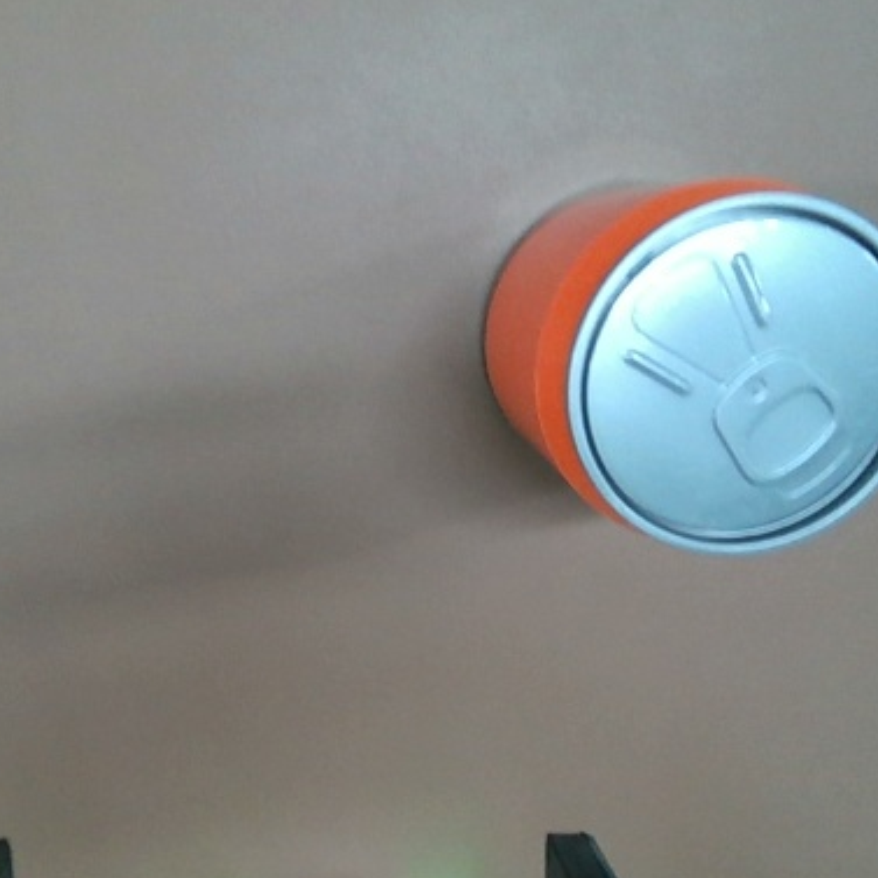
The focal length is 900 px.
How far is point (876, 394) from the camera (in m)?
0.410
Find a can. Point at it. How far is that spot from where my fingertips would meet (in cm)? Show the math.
Where the fingertips would meet: at (281, 848), depth ≈ 16.4 cm
Can: at (711, 348), depth ≈ 40.2 cm
Forward = object depth - fingertip depth = 40.2 - 16.4 = 23.8 cm
Right of the fingertips ≈ 17.6 cm
Down from the fingertips ≈ -13.7 cm
Distance = sqrt(forward^2 + right^2 + down^2) = sqrt(23.8^2 + 17.6^2 + (-13.7)^2) = 32.6 cm
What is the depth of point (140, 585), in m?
0.661
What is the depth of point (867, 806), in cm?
71.2
